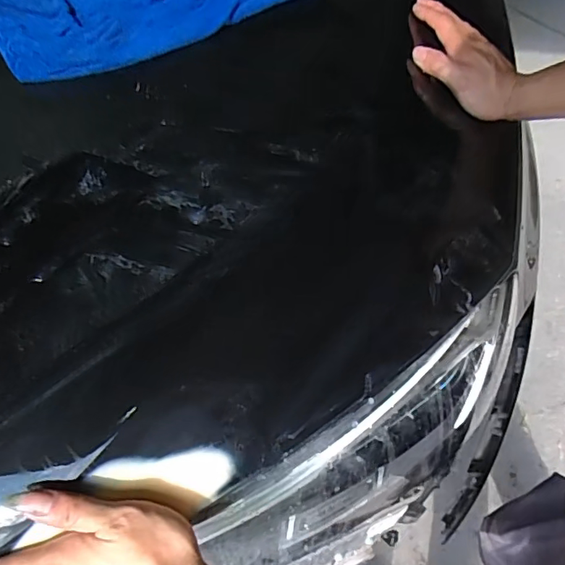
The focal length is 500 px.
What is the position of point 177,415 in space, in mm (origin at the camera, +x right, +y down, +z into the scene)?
(-75, 95, 346)

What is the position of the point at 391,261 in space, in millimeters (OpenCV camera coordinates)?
(93, -17, 424)

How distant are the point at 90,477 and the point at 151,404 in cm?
6.0

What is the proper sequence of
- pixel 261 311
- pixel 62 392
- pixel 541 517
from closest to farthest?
pixel 62 392
pixel 261 311
pixel 541 517

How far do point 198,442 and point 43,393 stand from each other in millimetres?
110

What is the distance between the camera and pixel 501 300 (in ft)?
1.792

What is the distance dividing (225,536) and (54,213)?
302 millimetres

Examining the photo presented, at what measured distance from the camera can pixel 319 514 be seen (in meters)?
0.533

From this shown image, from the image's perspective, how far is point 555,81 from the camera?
0.502 m

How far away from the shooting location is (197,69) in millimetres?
500

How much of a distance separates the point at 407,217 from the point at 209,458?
0.264 meters

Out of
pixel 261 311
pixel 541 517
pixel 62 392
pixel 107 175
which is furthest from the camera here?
pixel 541 517

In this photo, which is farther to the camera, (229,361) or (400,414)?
(400,414)

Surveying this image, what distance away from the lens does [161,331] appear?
1.181 ft

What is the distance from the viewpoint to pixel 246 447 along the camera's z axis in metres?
0.359

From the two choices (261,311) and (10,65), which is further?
(10,65)

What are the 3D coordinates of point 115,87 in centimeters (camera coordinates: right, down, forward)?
(-15.5, -17.9, 46.9)

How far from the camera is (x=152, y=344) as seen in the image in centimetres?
35.6

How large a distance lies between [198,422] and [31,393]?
4.46 inches

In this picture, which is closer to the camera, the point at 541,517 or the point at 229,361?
the point at 229,361

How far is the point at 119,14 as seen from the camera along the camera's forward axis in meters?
0.514

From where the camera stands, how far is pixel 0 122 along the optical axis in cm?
44.2

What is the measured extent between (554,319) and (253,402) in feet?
5.474
